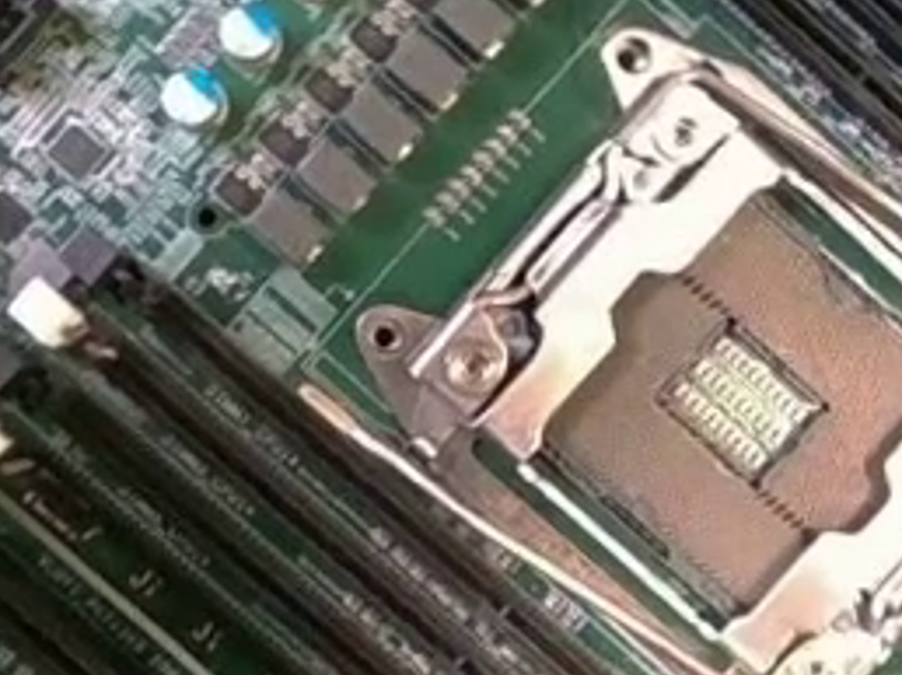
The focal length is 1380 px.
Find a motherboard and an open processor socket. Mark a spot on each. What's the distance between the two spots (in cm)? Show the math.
Motherboard: pixel (260, 57), depth ≈ 20.0 cm
Open processor socket: pixel (746, 389), depth ≈ 20.8 cm
Gap across the image ≈ 8.7 cm
Depth gap = 20.8 − 20.0 = 0.8 cm
Distance = √(gap across the image² + depth gap²) = √(8.7² + 0.8²) = 8.7 cm
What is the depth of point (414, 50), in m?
0.20
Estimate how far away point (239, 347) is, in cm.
20.4
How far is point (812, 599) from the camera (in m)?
0.20
